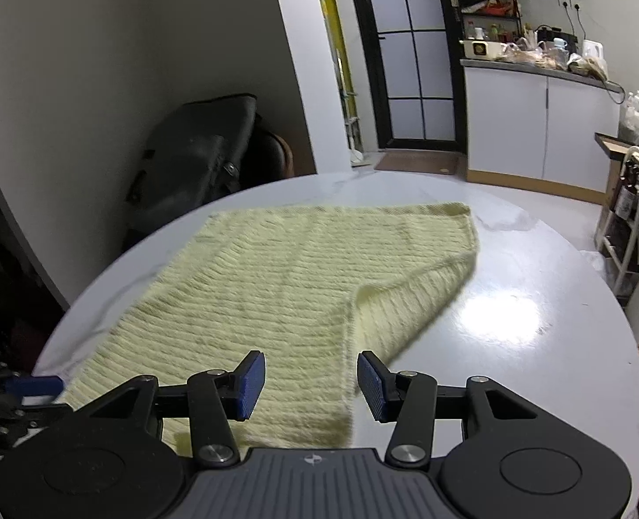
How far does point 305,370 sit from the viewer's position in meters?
0.202

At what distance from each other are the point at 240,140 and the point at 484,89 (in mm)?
1484

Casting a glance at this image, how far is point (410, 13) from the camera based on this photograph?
1747 mm

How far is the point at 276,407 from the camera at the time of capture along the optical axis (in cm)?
18.3

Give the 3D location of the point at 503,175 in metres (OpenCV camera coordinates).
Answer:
(1.116, -0.529, 1.715)

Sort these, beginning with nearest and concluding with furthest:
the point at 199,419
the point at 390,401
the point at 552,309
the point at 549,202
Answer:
1. the point at 199,419
2. the point at 390,401
3. the point at 552,309
4. the point at 549,202

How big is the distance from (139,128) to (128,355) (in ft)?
2.762

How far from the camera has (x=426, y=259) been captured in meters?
0.267

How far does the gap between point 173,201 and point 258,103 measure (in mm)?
347

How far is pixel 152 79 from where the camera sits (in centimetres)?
81.0

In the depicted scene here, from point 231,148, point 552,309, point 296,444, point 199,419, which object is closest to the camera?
point 199,419

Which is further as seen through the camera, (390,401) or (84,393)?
(84,393)

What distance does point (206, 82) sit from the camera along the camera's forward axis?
80.9 cm

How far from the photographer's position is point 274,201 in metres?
0.424

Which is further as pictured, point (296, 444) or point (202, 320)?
point (202, 320)

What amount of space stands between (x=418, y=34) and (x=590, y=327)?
238.7cm

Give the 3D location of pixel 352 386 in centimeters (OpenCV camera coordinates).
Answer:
(2.0, 7.6, 18.7)

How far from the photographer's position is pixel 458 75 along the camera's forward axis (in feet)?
6.147

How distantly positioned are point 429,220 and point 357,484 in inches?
11.87

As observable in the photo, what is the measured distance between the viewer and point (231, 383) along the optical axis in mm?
97

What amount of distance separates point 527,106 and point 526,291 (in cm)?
176.8

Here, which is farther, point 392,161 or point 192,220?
point 392,161

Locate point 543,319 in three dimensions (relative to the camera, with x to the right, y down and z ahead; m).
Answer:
(0.165, 0.041, 0.196)
